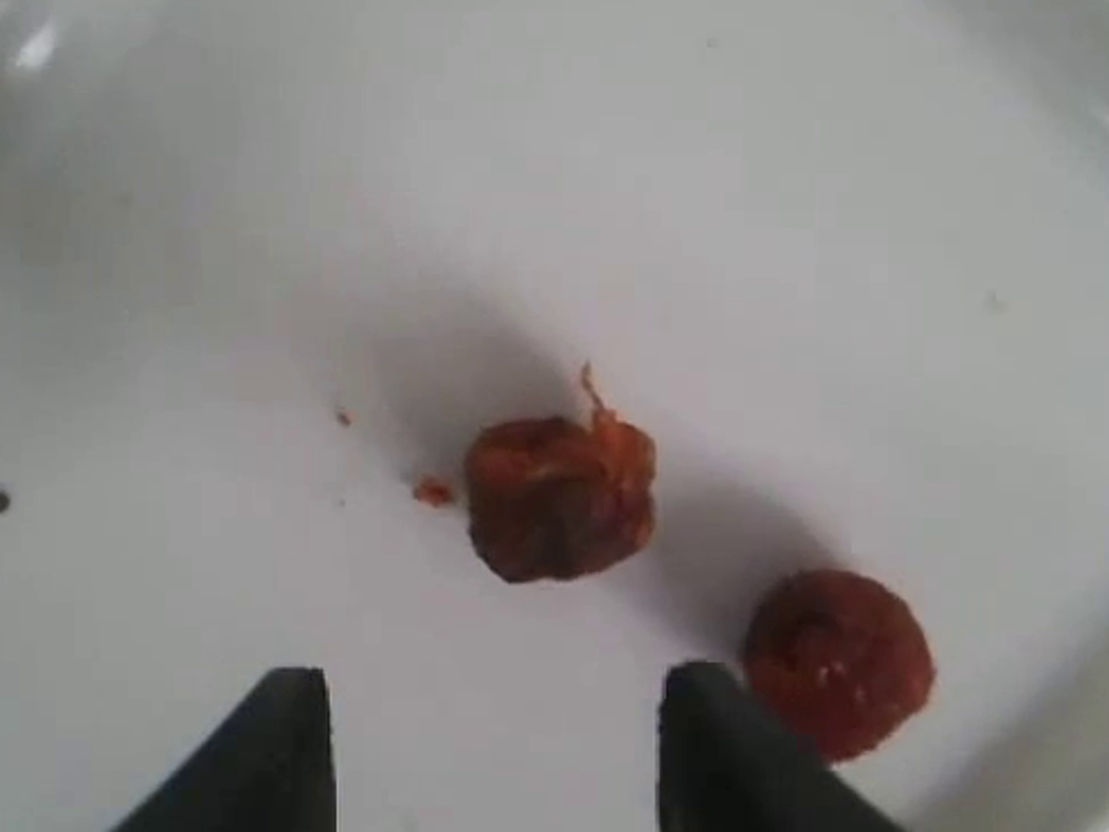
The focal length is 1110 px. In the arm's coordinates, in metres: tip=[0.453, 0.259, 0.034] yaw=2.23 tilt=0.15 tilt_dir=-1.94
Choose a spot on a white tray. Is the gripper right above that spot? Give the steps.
White tray: at (859, 204)
Where the gripper would land: (516, 588)
Offset right in the picture ≈ 0.046 m
Offset up in the picture ≈ 0.057 m
Picture right, in the arm's axes = (cos(yaw), sin(yaw)) = (cos(2.23), sin(2.23)) = (-0.612, 0.790)
Picture up, in the arm's axes = (-sin(yaw), cos(yaw)) = (-0.790, -0.612)
Move = offset right * picture right + offset up * picture up = 0.046 * (-0.612, 0.790) + 0.057 * (-0.790, -0.612) = (-0.073, 0.001) m
Target = tip + move = (0.453, 0.259) + (-0.073, 0.001) = (0.380, 0.260) m
Length of the move = sqrt((-0.073)^2 + 0.001^2) = 0.073 m
Lined up (within 0.02 m)? 0.073 >= 0.02, so no
